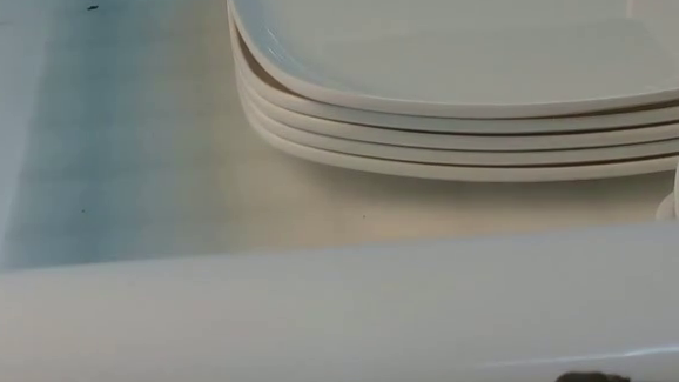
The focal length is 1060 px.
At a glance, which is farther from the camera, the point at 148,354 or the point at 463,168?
the point at 463,168

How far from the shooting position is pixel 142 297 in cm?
15.6

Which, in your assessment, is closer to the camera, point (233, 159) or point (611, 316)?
point (611, 316)

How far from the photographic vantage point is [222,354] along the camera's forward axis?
0.479 feet

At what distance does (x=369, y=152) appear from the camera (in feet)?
1.243

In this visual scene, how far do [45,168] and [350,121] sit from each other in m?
0.140

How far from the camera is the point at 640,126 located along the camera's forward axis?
38.0cm

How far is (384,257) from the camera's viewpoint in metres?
0.162

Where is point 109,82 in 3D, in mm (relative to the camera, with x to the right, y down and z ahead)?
(-108, -51, 492)

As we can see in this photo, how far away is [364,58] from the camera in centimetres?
42.5

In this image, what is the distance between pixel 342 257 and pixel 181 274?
2.5 cm

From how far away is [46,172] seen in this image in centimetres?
42.8

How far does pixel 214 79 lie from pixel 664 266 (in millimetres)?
354

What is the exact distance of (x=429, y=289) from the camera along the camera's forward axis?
0.156 m

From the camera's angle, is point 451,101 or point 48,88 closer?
point 451,101

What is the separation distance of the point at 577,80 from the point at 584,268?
25.8 centimetres

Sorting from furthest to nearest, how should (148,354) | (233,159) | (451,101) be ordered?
(233,159) > (451,101) > (148,354)

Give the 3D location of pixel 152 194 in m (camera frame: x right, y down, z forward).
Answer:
(-0.074, 0.001, 0.414)

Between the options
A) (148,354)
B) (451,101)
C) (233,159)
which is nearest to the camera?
(148,354)

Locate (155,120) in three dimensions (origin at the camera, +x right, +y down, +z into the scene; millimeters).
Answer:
(-81, -31, 463)

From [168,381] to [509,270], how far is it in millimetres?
53

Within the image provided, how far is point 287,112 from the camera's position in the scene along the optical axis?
1.238ft
